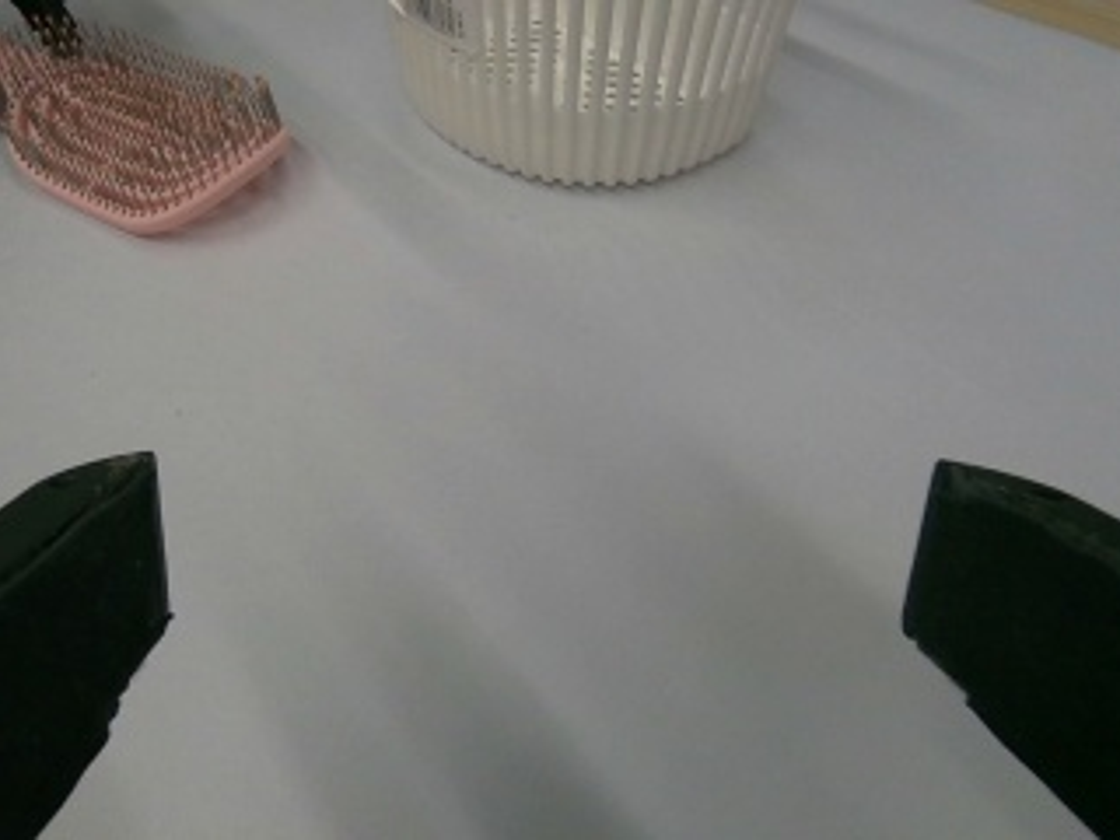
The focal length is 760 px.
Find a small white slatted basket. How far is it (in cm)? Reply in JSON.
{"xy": [589, 92], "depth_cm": 23.9}
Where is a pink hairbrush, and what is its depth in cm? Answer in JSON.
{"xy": [141, 131], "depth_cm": 27.9}
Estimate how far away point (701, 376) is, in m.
0.216
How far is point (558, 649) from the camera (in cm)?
17.2
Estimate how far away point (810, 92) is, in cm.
29.7
